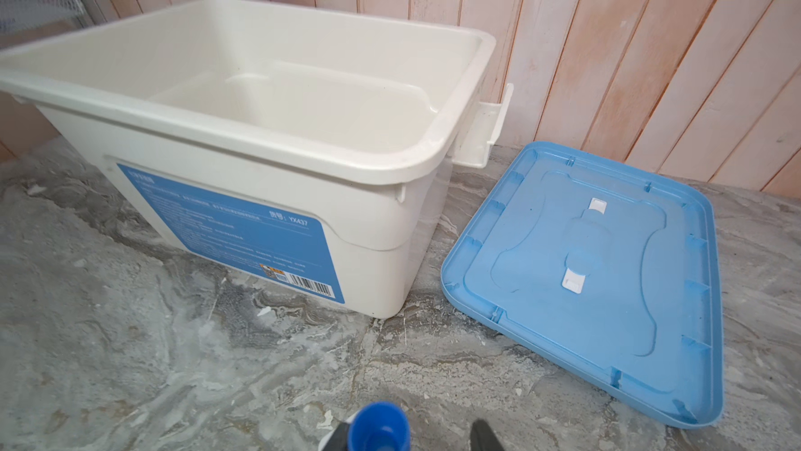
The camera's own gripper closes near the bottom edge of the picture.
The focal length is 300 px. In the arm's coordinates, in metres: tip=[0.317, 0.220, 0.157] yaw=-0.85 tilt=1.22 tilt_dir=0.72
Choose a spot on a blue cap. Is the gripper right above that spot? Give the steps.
Blue cap: at (379, 432)
Going straight down, the gripper lands at: (407, 437)
Gap right in the picture ~ -0.008 m
Gap up in the picture ~ -0.003 m
Picture right, in the arm's axes = (cos(yaw), sin(yaw)) = (cos(-0.85), sin(-0.85)) = (0.660, -0.751)
Picture up, in the arm's axes = (-sin(yaw), cos(yaw)) = (0.751, 0.660)
Move = gap right * picture right + gap up * picture up = -0.008 * (0.660, -0.751) + (-0.003) * (0.751, 0.660) = (-0.008, 0.004) m
Target = tip + move = (0.317, 0.220) + (-0.008, 0.004) = (0.309, 0.224) m
Length of the move = sqrt((-0.008)**2 + 0.004**2) = 0.009 m
Lined up (within 0.02 m)? 0.009 < 0.02, so yes
